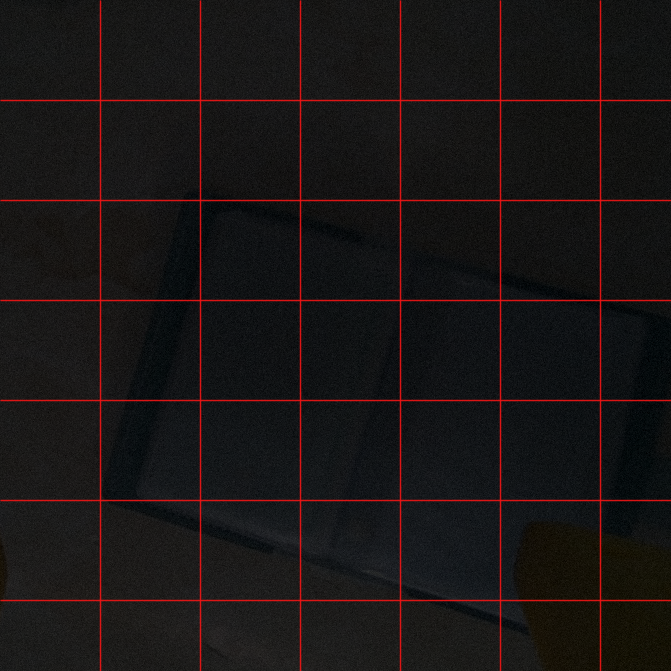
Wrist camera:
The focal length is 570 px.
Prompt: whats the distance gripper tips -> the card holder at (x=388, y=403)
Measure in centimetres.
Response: 8.8 centimetres.

